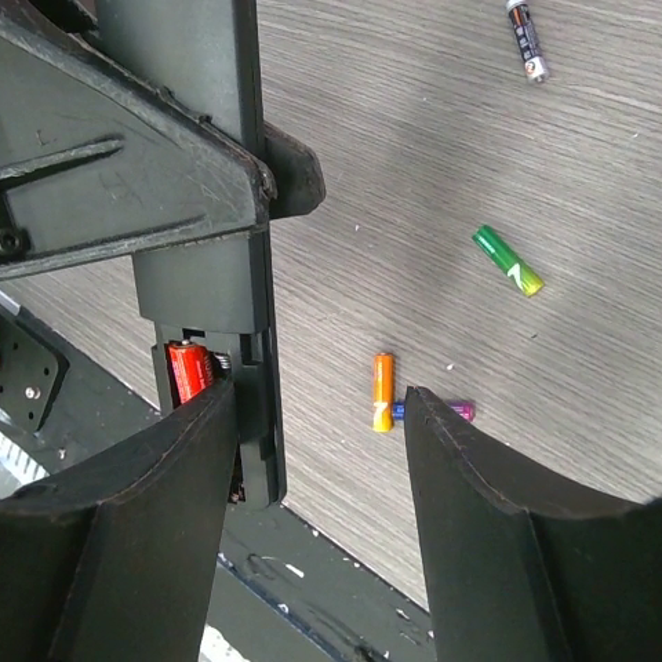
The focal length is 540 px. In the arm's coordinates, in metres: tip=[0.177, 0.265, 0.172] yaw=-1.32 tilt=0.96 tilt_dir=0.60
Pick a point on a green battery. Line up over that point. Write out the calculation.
Green battery: at (527, 282)
Where the gripper would land: (451, 364)
Gap right in the image ≈ 0.040 m
Gap up in the image ≈ 0.041 m
Image right, in the arm's axes = (cos(yaw), sin(yaw)) = (cos(-1.32), sin(-1.32)) = (0.248, -0.969)
Image up, in the arm's axes = (-sin(yaw), cos(yaw)) = (0.969, 0.248)
Move = gap right × image right + gap up × image up = 0.040 × (0.248, -0.969) + 0.041 × (0.969, 0.248) = (0.050, -0.029) m
Goal = tip + move = (0.177, 0.265) + (0.050, -0.029) = (0.227, 0.236) m
Distance to move = √(0.050² + (-0.029)²) = 0.058 m
Lined up to begin with (within 0.02 m)? 0.058 ≥ 0.02, so no
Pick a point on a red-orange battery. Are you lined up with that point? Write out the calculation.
Red-orange battery: at (191, 359)
Where the gripper would land: (451, 364)
Gap right in the image ≈ -0.024 m
Gap up in the image ≈ 0.010 m
Image right, in the arm's axes = (cos(yaw), sin(yaw)) = (cos(-1.32), sin(-1.32)) = (0.248, -0.969)
Image up, in the arm's axes = (-sin(yaw), cos(yaw)) = (0.969, 0.248)
Move = gap right × image right + gap up × image up = -0.024 × (0.248, -0.969) + 0.010 × (0.969, 0.248) = (0.004, 0.026) m
Goal = tip + move = (0.177, 0.265) + (0.004, 0.026) = (0.181, 0.291) m
Distance to move = √(0.004² + 0.026²) = 0.026 m
Lined up (within 0.02 m)? 0.026 ≥ 0.02, so no
